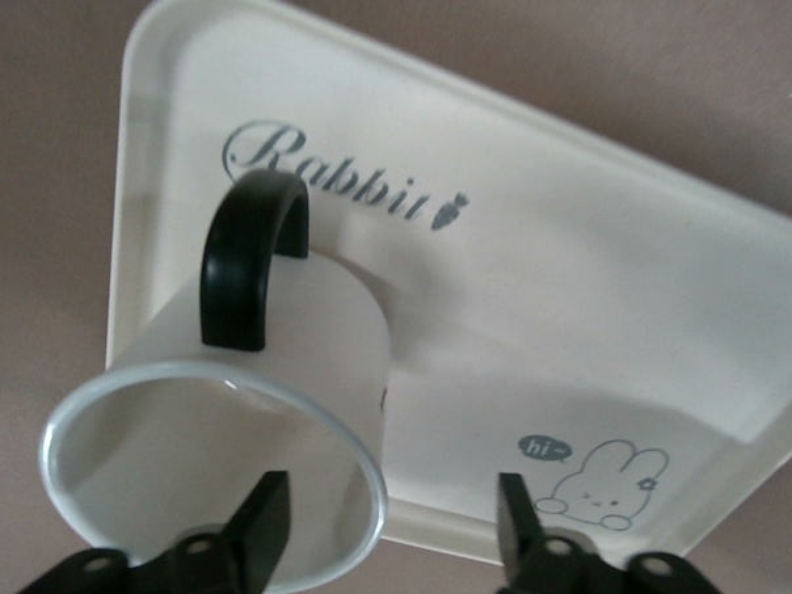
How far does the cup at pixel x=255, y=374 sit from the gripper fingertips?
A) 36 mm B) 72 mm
B
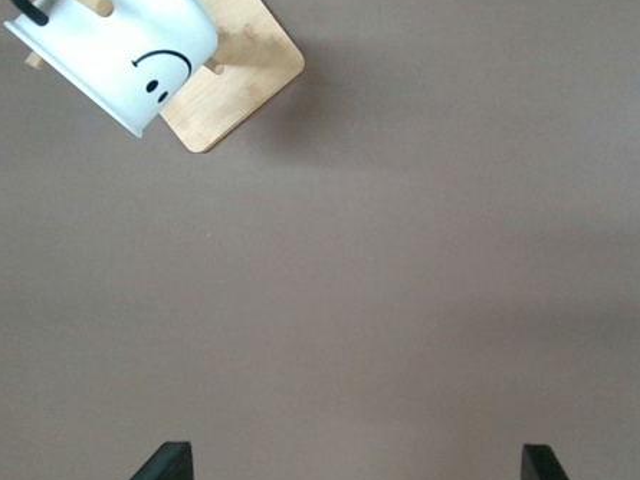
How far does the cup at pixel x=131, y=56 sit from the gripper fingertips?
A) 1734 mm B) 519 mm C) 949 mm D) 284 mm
D
